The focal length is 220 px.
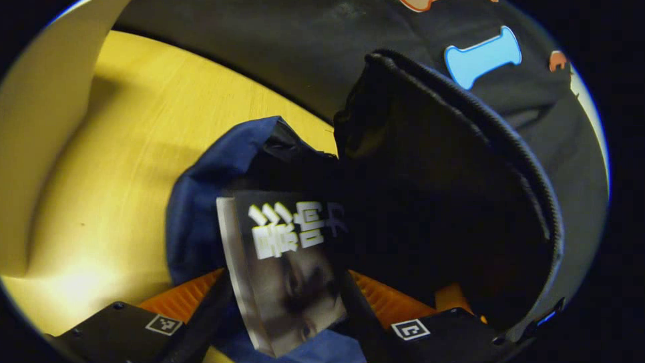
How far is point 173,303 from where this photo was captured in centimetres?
7.1

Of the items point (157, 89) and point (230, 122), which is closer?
point (157, 89)

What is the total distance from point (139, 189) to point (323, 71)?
1.229ft

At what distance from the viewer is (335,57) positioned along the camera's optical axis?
1.085 feet

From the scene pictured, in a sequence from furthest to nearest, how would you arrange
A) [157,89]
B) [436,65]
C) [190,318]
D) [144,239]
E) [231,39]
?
[436,65] → [231,39] → [157,89] → [144,239] → [190,318]

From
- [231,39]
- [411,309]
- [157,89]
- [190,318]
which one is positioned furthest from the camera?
[231,39]

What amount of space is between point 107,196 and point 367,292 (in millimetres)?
217

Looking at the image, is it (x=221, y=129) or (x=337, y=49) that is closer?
(x=221, y=129)

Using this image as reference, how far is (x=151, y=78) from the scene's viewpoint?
6.83 inches

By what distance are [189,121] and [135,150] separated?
0.081 metres

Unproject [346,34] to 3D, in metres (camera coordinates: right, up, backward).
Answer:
(0.053, 0.282, -0.280)

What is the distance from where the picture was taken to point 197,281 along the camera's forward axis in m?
0.102

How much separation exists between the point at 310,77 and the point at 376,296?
412mm

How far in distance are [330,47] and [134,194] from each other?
0.378m

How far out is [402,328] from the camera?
64mm

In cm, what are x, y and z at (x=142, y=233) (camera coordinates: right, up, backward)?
(-14.6, -4.8, -12.5)

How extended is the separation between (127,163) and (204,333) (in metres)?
0.178

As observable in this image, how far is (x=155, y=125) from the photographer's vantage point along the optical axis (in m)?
0.170

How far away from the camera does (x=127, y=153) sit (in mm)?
137

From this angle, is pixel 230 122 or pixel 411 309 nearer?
pixel 411 309

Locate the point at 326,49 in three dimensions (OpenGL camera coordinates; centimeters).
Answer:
(1.7, 26.4, -31.2)

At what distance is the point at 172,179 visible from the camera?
166mm

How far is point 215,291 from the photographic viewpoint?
99 mm
